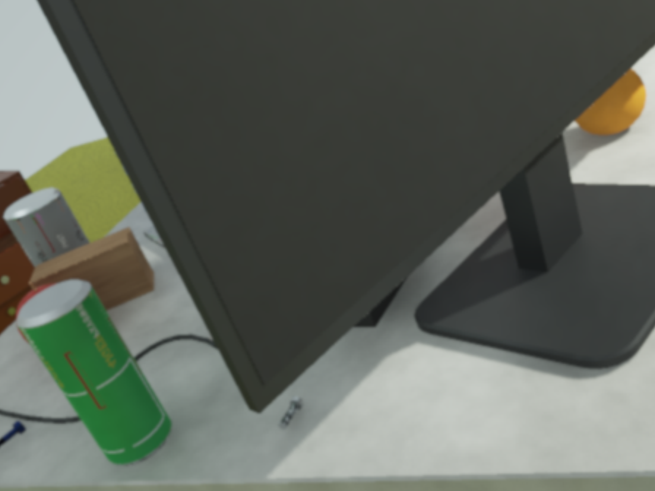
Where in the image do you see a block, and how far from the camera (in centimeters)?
(103, 268), 75.4 centimeters

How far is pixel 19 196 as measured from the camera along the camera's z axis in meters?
2.43

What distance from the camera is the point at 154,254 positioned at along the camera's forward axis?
870mm

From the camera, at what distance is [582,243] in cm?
54.6

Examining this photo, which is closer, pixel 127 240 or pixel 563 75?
pixel 563 75

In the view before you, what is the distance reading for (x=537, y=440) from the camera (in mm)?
401

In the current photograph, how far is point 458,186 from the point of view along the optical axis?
0.43m

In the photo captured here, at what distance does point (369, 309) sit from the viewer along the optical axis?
0.38m

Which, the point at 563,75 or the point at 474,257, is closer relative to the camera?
the point at 563,75

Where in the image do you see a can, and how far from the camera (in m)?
(95,371), 0.476 m

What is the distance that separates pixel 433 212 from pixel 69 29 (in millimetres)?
223

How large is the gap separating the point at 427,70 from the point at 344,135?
0.07 m

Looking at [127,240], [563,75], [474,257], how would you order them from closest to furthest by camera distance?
[563,75], [474,257], [127,240]

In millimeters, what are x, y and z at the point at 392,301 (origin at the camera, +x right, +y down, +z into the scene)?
(54, 46, 586)

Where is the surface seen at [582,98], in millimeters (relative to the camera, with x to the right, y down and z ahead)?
(183, -105, 518)

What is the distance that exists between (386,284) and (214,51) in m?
0.16

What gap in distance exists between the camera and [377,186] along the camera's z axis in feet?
1.24

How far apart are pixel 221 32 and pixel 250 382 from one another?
15.5 centimetres

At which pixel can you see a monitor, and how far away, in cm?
[383, 129], 37.8 cm

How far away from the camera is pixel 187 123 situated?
297 millimetres
